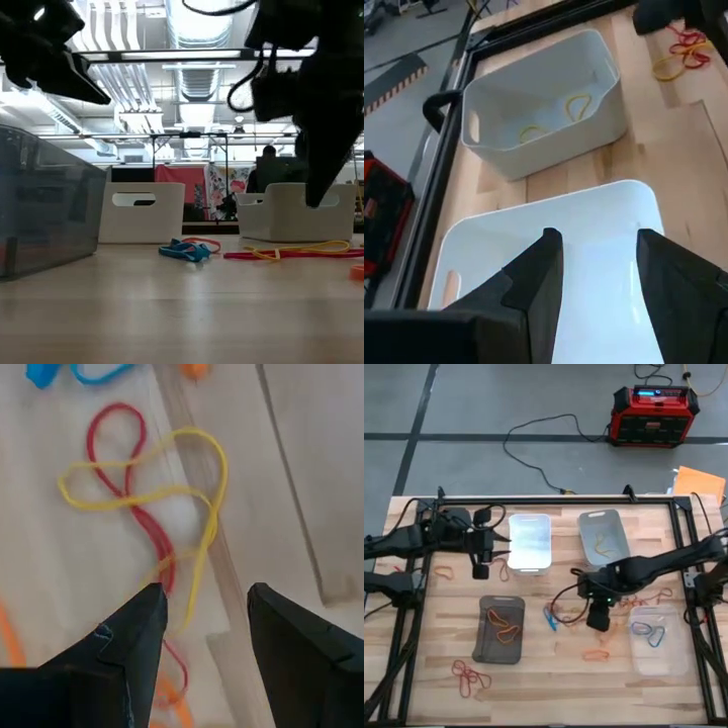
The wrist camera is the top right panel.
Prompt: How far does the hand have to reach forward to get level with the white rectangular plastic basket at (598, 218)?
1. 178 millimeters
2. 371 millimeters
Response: 1

